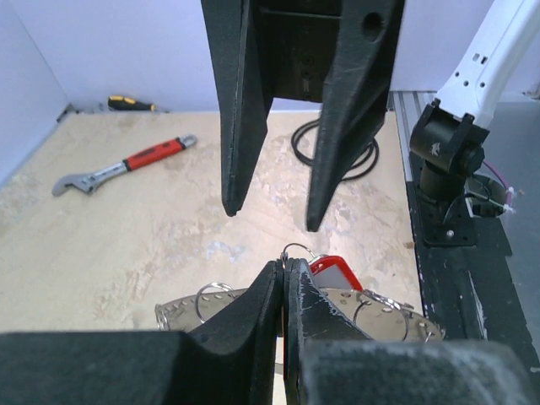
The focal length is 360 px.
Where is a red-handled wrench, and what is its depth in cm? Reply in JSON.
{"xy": [87, 181], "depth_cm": 61.5}
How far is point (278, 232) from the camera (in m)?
0.533
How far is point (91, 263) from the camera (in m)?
0.515
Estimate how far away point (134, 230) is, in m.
0.551
